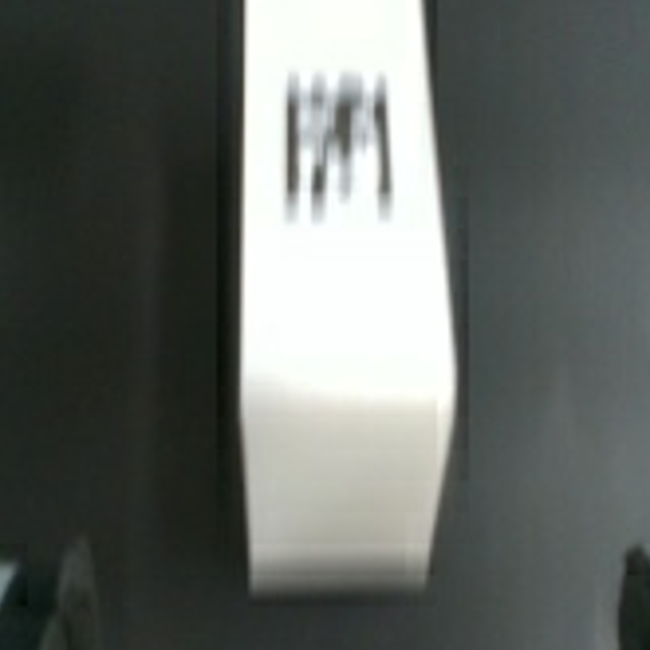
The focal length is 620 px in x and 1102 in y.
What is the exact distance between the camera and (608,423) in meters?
0.155

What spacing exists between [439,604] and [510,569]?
0.69 inches

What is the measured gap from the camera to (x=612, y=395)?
0.516 ft

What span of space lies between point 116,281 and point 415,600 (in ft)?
0.287

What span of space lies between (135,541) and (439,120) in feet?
0.335

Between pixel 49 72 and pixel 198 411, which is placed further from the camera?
pixel 49 72

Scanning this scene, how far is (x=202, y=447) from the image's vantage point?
0.493 feet

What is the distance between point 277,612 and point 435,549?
0.037 m

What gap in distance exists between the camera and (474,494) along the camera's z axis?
149 millimetres

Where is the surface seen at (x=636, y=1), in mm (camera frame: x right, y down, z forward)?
(95, -56, 190)

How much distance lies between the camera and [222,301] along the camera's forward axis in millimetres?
161

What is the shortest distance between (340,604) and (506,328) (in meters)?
0.059

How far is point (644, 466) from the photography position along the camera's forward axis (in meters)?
0.153

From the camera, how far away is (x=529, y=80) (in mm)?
180

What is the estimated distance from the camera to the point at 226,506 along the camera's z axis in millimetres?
146

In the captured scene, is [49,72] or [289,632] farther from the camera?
[49,72]

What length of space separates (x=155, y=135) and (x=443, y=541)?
0.099 m

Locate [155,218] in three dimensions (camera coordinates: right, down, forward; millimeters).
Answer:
(-46, -16, 167)

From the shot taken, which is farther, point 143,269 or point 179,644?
point 143,269

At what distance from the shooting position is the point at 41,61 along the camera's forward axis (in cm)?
17.8

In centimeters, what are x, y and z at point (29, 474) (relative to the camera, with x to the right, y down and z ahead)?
(-6.9, 2.0, 14.7)
